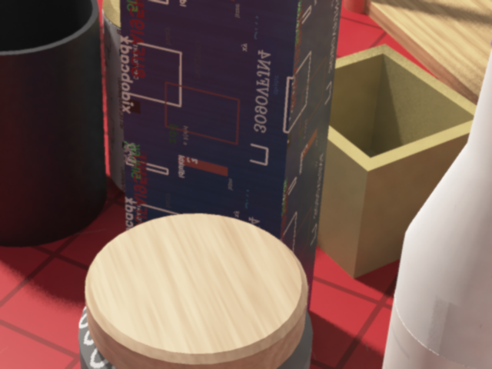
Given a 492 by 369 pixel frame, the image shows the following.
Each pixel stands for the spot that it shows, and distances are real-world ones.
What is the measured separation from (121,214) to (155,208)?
0.143 metres

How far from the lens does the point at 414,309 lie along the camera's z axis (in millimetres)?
348

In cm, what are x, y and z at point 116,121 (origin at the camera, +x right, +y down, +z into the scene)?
(-6.8, -3.3, 56.8)

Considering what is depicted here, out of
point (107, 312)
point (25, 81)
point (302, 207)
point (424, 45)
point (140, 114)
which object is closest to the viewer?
point (107, 312)

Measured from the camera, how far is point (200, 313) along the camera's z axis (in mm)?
304

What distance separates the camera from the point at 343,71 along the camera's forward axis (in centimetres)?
58.8

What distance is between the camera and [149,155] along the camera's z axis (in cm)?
42.8

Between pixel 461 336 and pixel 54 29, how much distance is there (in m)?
0.318

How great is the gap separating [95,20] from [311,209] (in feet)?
0.470

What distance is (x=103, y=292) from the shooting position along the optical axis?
1.014 feet

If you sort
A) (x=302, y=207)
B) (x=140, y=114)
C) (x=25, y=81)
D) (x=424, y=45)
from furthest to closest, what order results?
(x=424, y=45)
(x=25, y=81)
(x=302, y=207)
(x=140, y=114)

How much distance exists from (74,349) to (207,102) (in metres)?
0.158

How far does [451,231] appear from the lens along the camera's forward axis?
1.083ft

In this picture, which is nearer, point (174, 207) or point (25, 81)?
point (174, 207)

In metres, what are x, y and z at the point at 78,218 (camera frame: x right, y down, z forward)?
(-0.087, 0.018, 0.564)

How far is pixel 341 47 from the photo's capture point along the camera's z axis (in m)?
0.740

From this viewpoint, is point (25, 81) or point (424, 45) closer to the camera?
point (25, 81)

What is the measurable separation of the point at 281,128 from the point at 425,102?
0.202 m

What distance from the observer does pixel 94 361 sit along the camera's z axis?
31.2 centimetres

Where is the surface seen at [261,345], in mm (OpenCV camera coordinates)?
(4, 44, 296)

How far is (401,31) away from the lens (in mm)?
741

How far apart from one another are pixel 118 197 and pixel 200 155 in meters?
0.184
